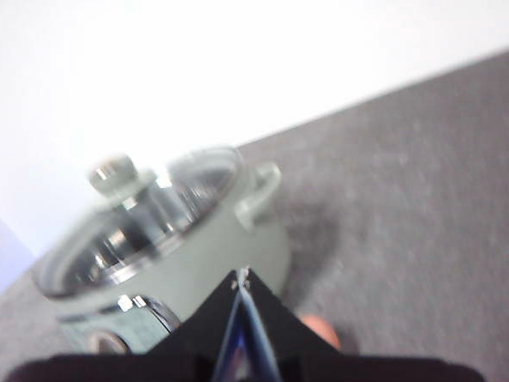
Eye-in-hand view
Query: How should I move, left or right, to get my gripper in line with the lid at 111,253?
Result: left
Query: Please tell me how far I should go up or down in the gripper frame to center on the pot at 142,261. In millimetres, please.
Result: down 77 millimetres
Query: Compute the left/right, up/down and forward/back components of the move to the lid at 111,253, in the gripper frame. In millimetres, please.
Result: left 160 millimetres, then down 158 millimetres, then forward 310 millimetres
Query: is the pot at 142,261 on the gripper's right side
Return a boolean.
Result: false
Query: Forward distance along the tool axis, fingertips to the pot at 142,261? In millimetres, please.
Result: 149 millimetres
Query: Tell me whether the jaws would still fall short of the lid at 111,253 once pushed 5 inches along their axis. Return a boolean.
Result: true
